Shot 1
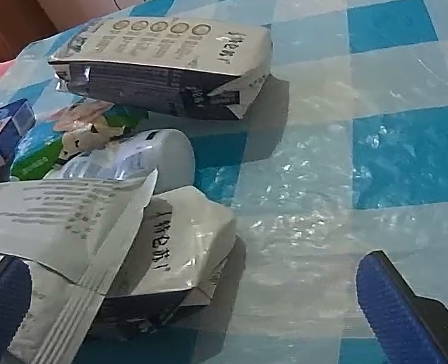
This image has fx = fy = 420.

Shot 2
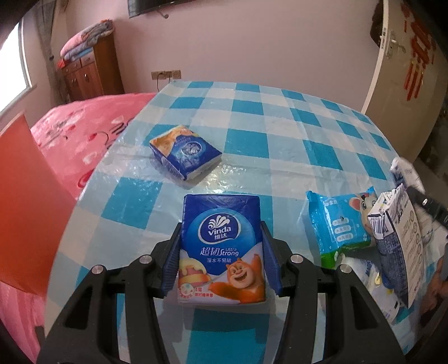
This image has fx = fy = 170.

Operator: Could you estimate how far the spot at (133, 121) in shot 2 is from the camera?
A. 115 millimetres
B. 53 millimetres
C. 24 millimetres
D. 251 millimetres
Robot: D
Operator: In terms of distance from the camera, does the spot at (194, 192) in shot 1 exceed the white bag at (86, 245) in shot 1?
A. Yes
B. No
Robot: A
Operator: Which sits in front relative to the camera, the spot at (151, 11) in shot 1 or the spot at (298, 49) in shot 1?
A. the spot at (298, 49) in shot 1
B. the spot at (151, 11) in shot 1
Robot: A
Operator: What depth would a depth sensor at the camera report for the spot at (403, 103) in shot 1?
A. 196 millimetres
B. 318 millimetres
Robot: A
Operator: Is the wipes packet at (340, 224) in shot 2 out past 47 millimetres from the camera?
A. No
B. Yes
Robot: B
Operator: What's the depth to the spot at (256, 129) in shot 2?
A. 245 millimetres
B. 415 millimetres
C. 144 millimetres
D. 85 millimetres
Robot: A
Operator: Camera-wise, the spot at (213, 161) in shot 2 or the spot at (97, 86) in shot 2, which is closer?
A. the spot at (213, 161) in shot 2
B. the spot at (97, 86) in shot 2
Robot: A
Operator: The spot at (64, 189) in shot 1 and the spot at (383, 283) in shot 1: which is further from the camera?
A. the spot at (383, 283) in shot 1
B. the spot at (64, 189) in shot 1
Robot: B
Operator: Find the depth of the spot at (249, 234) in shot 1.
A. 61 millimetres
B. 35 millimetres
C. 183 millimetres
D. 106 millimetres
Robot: C
